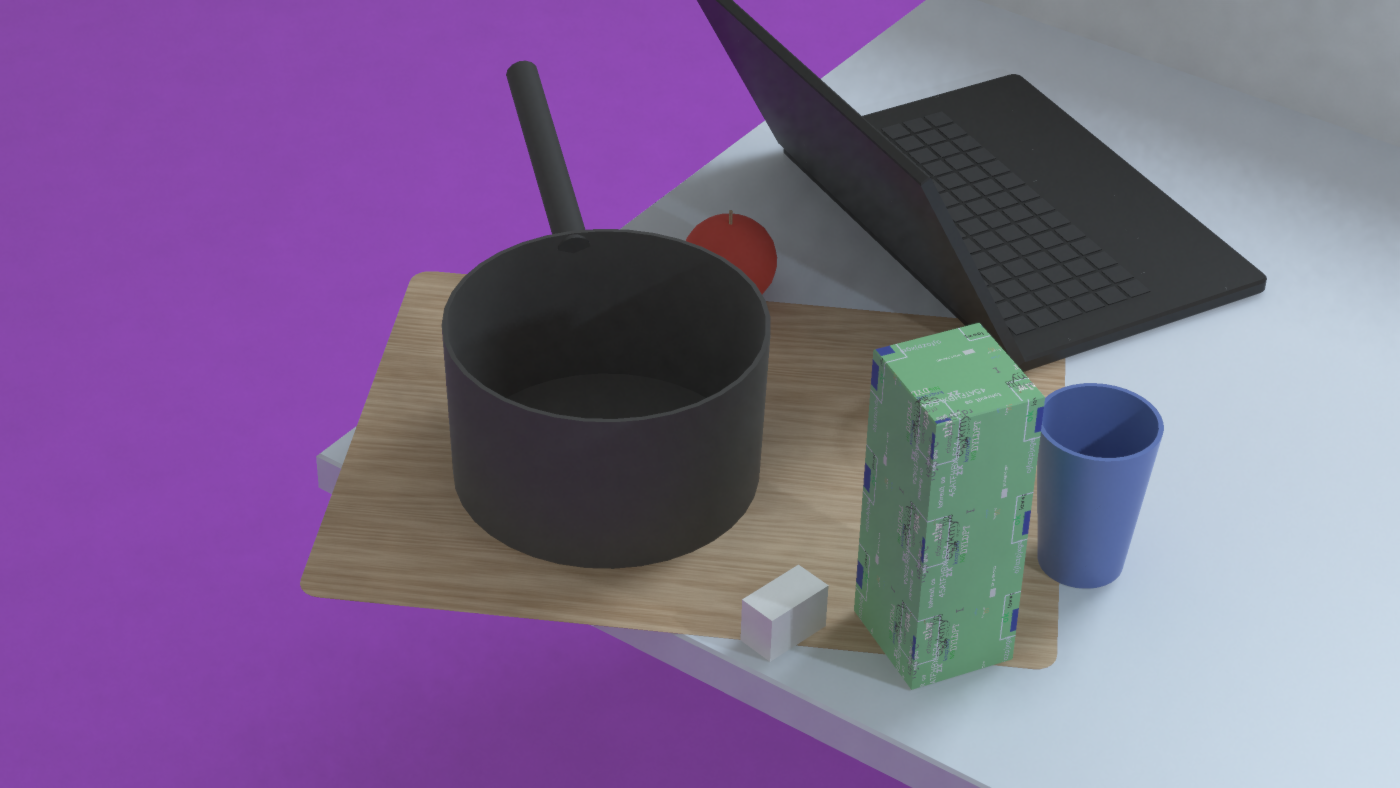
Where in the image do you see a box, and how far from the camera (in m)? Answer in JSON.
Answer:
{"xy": [946, 503], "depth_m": 1.481}

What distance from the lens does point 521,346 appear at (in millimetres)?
1751

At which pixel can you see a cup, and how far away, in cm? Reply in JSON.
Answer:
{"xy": [1089, 487], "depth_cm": 157.5}

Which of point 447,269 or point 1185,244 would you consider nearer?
point 1185,244

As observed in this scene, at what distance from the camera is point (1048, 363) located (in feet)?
5.940

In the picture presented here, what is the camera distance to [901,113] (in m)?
2.040

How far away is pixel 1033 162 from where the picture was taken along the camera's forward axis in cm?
199.0

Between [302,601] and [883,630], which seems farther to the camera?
[302,601]

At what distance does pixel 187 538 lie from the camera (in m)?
2.663

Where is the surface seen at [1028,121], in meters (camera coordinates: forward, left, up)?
(2.035, -0.247, 0.205)

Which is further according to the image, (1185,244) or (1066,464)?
(1185,244)

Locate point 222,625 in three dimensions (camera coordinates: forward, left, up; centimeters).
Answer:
(256.4, 45.2, -21.9)

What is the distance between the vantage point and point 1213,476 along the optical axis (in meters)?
1.723

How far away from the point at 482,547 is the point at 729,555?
15.1 cm

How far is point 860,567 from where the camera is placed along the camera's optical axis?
158.7 centimetres

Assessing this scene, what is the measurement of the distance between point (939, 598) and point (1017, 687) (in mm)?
84

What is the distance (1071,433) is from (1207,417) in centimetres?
17.7

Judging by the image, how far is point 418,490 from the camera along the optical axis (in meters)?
1.694

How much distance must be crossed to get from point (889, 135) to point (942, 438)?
60.4 cm
